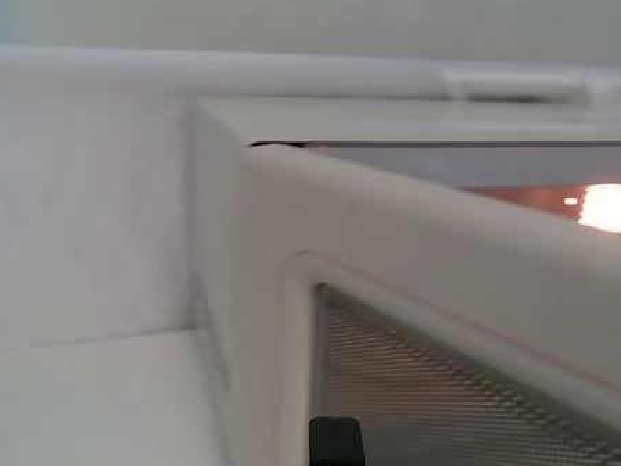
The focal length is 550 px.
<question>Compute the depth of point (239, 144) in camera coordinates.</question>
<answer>Looks like 29.5 cm.</answer>
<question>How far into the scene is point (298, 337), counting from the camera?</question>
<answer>Somewhere near 27.6 cm.</answer>
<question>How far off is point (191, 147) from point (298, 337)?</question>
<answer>Just about 31.8 cm.</answer>
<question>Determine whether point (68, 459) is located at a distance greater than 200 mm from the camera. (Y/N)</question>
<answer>Y</answer>
